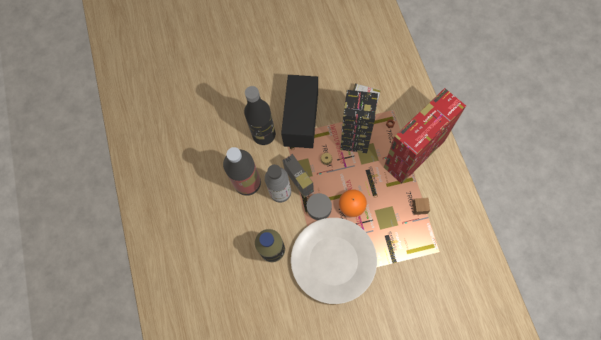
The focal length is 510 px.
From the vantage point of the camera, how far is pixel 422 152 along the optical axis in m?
1.096

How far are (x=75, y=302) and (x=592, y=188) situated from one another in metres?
2.179

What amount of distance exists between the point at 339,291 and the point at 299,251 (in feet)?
0.421

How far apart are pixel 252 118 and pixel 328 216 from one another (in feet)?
0.970

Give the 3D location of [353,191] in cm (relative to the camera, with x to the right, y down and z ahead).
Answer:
(12.3, 5.0, 117.8)

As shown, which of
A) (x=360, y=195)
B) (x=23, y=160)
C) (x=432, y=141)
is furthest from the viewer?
(x=23, y=160)

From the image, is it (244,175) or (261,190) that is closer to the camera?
(244,175)

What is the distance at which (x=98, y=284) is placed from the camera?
6.804 ft

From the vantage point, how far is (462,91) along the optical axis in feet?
7.476

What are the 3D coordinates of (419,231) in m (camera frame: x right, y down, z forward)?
(0.280, 0.145, 1.196)

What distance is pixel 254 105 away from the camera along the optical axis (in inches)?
43.27

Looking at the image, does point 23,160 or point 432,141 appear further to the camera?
point 23,160

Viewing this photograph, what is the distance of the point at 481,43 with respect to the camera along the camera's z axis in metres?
2.351

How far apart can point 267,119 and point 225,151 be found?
0.182 metres

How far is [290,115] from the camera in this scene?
121.3cm

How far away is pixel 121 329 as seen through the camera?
201.3cm

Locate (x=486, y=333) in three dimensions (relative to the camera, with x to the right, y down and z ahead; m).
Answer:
(0.410, 0.361, 1.118)

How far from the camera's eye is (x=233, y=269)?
118.7 cm

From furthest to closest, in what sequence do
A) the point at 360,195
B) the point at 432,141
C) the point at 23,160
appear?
1. the point at 23,160
2. the point at 360,195
3. the point at 432,141

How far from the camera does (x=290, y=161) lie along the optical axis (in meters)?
1.186

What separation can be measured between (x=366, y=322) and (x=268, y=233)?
0.305m

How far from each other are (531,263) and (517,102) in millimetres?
712
